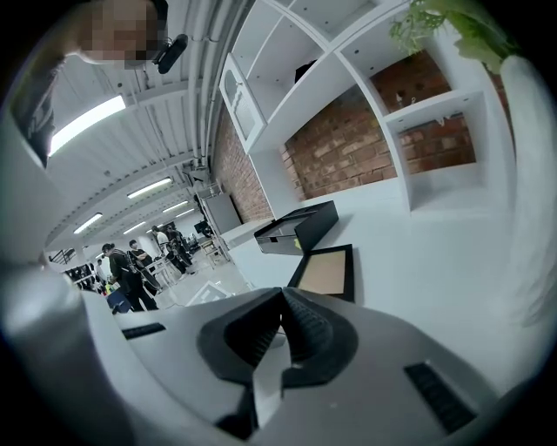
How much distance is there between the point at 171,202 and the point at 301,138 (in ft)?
14.802

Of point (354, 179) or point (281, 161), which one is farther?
point (281, 161)

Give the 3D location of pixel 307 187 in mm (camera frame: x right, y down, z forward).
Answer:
(190, -252, 904)

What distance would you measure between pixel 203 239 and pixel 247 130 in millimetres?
4152

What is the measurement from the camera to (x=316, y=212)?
1.218ft

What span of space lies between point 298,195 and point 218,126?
193.1 centimetres

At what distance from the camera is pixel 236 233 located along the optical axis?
150.2 cm

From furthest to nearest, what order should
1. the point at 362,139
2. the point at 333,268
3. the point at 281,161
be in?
the point at 281,161, the point at 362,139, the point at 333,268

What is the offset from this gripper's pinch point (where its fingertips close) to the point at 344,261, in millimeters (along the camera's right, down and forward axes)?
(121, 16, 112)

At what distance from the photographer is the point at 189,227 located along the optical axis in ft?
12.387

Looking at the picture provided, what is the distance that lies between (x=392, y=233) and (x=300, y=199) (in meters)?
0.814

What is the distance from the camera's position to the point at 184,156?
239.7 cm

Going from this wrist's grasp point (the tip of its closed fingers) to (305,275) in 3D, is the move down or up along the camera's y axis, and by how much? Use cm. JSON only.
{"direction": "down", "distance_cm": 4.3}

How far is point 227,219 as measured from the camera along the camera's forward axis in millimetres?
2537

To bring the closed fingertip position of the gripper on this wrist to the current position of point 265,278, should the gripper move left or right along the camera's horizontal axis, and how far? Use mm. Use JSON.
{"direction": "left", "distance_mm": 28}

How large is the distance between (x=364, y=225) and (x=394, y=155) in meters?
0.199

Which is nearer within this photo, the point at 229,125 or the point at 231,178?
the point at 229,125

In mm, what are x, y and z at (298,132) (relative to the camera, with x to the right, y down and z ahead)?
(116, -580, 744)

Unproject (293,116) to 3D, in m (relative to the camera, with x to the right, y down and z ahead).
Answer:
(0.059, -0.497, 0.511)

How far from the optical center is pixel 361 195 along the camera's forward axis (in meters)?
0.538

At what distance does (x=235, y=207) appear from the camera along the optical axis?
8.953ft

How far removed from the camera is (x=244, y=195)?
6.636 feet

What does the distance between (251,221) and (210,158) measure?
2.181m

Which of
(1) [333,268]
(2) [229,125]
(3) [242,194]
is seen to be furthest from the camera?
(3) [242,194]

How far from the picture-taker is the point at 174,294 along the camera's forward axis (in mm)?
2175

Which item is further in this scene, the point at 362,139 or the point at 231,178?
the point at 231,178

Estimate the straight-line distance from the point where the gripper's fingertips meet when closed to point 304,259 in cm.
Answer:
18.7
